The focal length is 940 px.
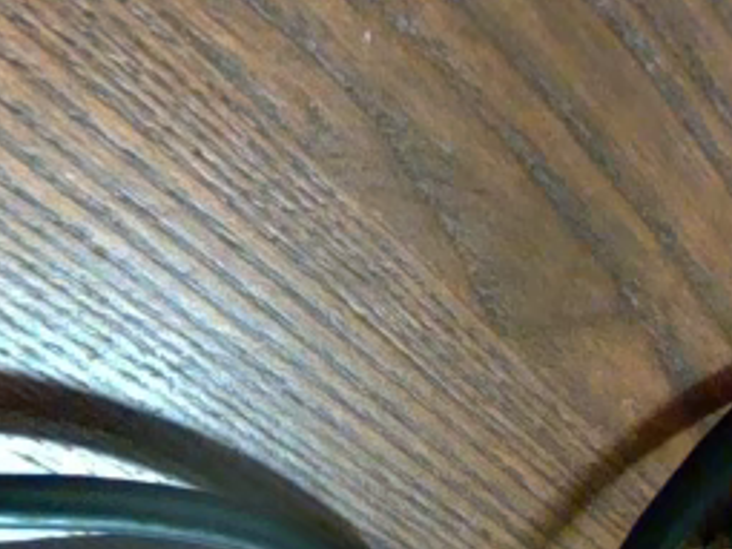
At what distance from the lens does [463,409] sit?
11.3 cm

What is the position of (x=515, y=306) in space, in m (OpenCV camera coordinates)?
(0.016, 0.004, 0.107)

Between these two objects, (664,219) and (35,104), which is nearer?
(35,104)

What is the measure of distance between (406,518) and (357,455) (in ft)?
0.05

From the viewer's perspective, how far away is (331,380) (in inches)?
4.05

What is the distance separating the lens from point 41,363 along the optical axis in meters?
0.09

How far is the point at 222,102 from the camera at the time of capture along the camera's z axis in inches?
3.26

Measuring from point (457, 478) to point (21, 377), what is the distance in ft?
0.18

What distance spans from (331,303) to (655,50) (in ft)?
0.13

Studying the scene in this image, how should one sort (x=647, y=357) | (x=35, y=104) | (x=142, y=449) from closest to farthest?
(x=35, y=104) < (x=142, y=449) < (x=647, y=357)

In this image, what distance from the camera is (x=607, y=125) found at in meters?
0.10

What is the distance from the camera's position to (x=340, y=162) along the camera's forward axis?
90 millimetres

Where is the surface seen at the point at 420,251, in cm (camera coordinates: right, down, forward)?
(0.5, -0.2, 9.9)

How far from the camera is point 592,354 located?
0.379 ft

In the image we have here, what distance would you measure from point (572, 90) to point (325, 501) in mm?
54

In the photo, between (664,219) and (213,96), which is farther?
(664,219)

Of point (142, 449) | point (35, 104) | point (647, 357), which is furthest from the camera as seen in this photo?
point (647, 357)

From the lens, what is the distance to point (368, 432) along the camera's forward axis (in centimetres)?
10.9

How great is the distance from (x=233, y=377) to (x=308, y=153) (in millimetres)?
26

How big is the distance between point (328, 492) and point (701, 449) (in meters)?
0.05

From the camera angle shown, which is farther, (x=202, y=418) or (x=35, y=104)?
(x=202, y=418)

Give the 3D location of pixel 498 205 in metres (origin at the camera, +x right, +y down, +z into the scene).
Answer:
(0.013, -0.007, 0.100)

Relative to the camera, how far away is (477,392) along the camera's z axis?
0.368ft
